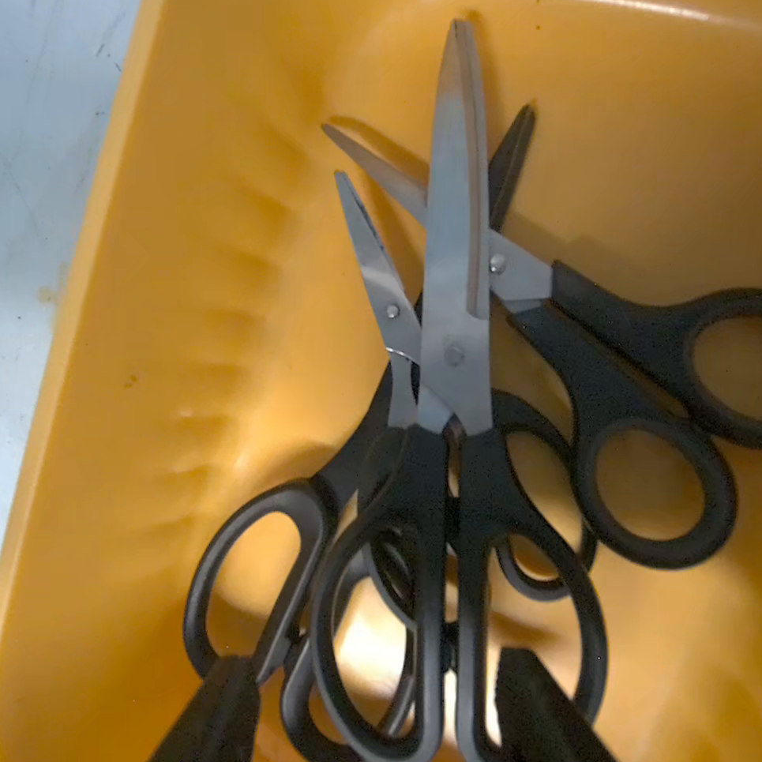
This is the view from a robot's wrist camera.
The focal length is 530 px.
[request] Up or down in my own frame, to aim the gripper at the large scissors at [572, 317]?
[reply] Up.
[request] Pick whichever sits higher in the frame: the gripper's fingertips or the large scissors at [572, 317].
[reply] The large scissors at [572, 317].
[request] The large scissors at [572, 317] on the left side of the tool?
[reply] Nope.
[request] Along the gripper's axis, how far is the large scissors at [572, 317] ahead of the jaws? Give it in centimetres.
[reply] Roughly 6.1 centimetres.
